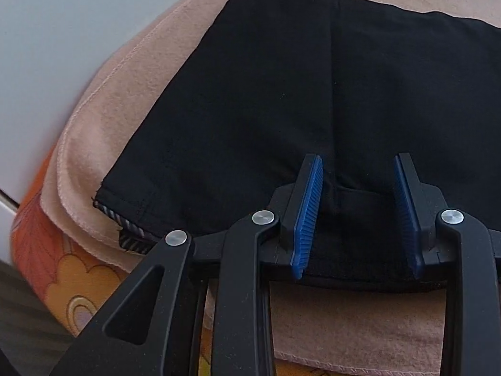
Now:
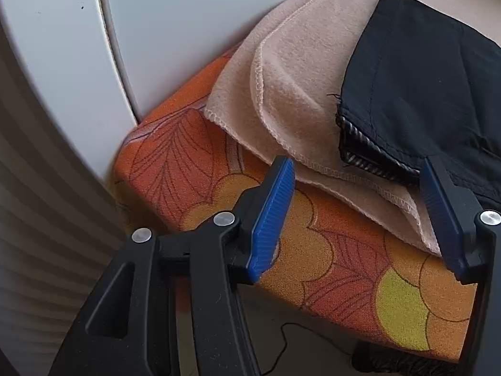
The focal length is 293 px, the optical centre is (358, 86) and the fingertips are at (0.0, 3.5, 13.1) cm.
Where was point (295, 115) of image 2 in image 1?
[93, 191]
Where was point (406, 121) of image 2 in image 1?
[212, 178]
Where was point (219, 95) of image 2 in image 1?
[47, 178]
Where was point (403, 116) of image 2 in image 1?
[210, 171]
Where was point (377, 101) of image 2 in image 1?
[174, 159]
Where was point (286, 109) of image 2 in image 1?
[86, 185]
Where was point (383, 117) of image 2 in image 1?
[174, 182]
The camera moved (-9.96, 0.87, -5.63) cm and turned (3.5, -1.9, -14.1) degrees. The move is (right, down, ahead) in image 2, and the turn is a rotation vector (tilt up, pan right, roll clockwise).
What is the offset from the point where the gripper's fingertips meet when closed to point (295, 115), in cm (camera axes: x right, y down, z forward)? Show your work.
Match in image 1: (93, 191)
Lens distortion: too large to triangulate
Depth ≈ 14.7 cm
Right of the camera = (x - centre x) × depth / focal length = (295 - 358) × 14.7 / 293 = -3.2 cm
Down from the camera = (y - centre y) × depth / focal length = (115 - 86) × 14.7 / 293 = 1.5 cm
From the fingertips = (right, down, depth) - fingertips = (-3.2, 1.5, 14.7) - (0.0, 3.5, 13.1) = (-3.2, -2.0, 1.6) cm
Would the fingertips close on that exact spot? no
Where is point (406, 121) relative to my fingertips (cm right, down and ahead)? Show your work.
Match in image 1: (212, 178)
Lens distortion: too large to triangulate
Depth ≈ 17.1 cm
Right of the camera = (x - centre x) × depth / focal length = (406 - 358) × 17.1 / 293 = 2.8 cm
Down from the camera = (y - centre y) × depth / focal length = (121 - 86) × 17.1 / 293 = 2.0 cm
From the fingertips = (right, down, depth) - fingertips = (2.8, 2.0, 17.1) - (0.0, 3.5, 13.1) = (2.8, -1.5, 4.0) cm
Would the fingertips close on that exact spot? no
